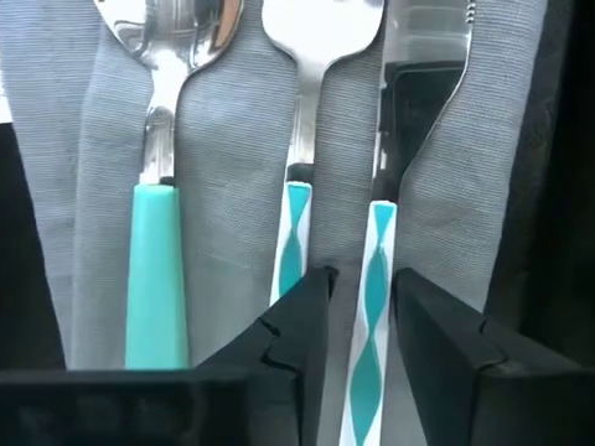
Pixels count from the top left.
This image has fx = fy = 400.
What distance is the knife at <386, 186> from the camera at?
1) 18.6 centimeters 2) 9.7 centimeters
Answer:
2
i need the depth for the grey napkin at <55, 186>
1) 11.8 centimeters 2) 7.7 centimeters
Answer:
1
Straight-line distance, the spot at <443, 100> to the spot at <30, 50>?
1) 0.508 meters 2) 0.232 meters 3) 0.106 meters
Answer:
3
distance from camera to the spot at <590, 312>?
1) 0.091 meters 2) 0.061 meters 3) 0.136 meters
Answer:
1
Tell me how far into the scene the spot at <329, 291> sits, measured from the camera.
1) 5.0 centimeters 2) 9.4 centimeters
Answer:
2
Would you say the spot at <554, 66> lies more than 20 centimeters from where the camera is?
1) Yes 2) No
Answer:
2
